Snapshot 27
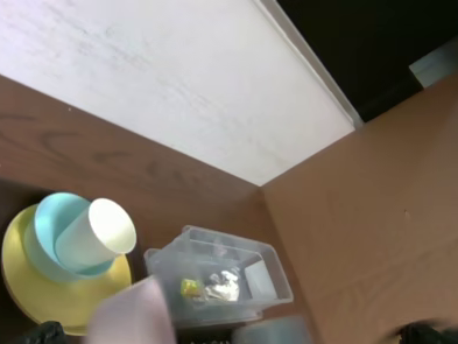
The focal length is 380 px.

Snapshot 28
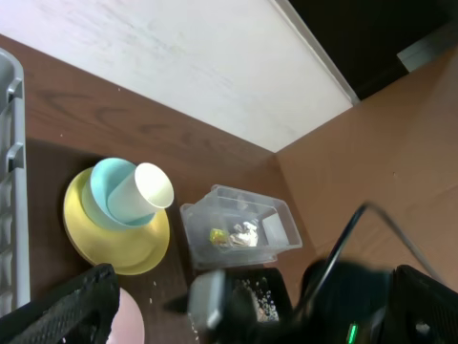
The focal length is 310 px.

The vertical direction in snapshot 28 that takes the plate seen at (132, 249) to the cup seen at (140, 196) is up.
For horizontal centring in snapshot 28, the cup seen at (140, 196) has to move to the right.
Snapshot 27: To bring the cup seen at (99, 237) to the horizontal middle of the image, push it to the right.
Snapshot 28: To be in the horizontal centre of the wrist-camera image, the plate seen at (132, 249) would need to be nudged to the right.
